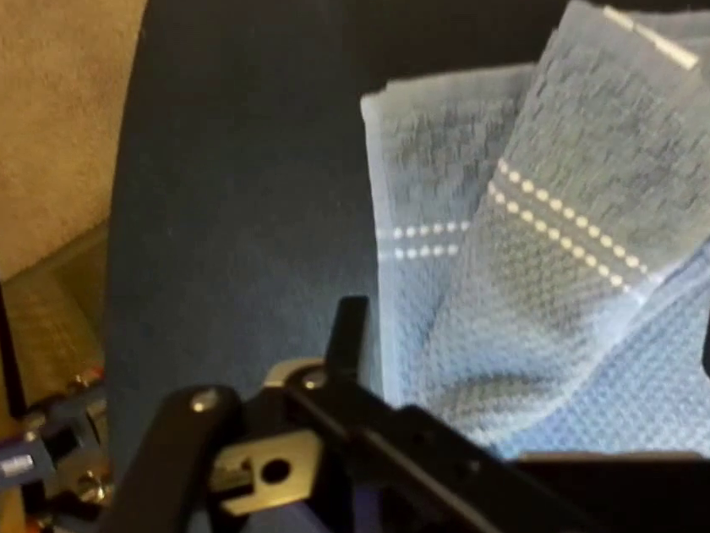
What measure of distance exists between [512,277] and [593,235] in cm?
3.2

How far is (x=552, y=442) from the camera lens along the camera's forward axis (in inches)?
9.65

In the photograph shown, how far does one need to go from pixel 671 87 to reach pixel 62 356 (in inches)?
46.67

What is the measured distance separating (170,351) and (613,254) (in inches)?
7.52

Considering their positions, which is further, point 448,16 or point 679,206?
point 448,16

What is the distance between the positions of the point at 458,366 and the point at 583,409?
54 millimetres

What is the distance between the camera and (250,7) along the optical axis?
24.9 centimetres

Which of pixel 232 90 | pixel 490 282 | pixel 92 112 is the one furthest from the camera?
pixel 92 112

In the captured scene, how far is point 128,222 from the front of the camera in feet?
0.916

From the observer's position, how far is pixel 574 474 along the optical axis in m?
0.091

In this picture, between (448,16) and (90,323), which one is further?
(90,323)

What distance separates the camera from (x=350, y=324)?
5.53 inches

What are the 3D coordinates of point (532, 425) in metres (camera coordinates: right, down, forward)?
(0.071, 0.064, 0.242)

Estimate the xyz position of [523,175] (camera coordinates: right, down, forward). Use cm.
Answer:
(5.8, -3.1, 20.7)

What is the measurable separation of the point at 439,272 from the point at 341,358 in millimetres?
124

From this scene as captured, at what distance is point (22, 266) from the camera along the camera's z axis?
3.835 feet

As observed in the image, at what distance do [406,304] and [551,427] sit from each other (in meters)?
0.077

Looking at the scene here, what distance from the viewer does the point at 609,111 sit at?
7.54 inches

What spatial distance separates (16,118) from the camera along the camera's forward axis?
113.0 centimetres

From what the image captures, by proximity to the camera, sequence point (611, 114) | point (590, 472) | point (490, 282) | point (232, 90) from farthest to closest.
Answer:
point (232, 90)
point (490, 282)
point (611, 114)
point (590, 472)

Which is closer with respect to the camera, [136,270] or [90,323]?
[136,270]

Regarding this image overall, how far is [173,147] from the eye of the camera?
26.8 cm

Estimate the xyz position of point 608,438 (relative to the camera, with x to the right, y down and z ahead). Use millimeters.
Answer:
(101, 69, 239)
